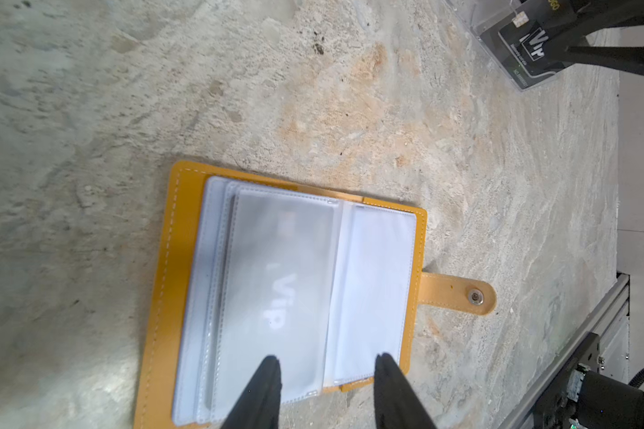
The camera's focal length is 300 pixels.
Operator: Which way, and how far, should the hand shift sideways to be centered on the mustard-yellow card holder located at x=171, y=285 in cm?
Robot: 6.2cm to the left
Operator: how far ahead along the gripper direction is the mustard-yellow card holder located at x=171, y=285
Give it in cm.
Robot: 2.9cm
